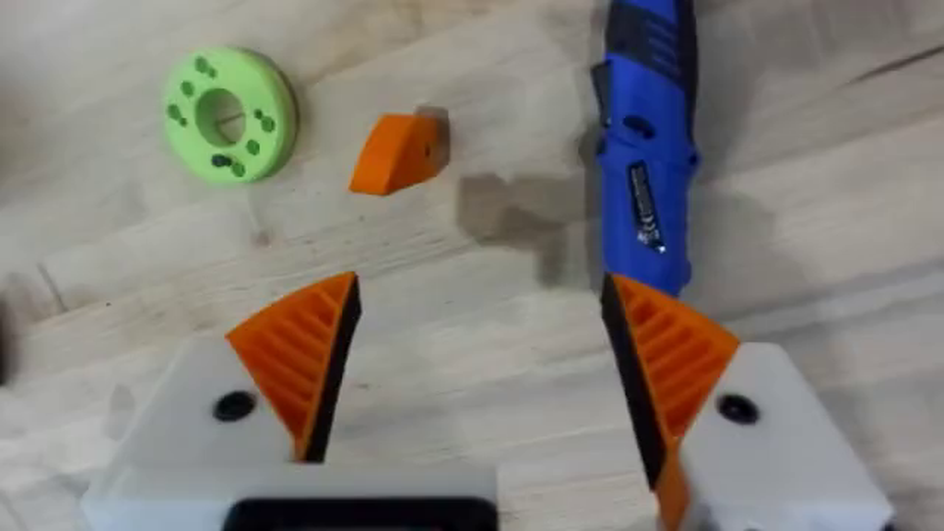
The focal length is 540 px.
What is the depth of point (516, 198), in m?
0.35
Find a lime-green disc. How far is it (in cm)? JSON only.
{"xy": [229, 115], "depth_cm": 37.4}
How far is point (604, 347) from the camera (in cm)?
36.0
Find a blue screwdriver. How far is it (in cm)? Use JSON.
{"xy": [645, 140], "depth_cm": 28.5}
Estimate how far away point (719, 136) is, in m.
0.31
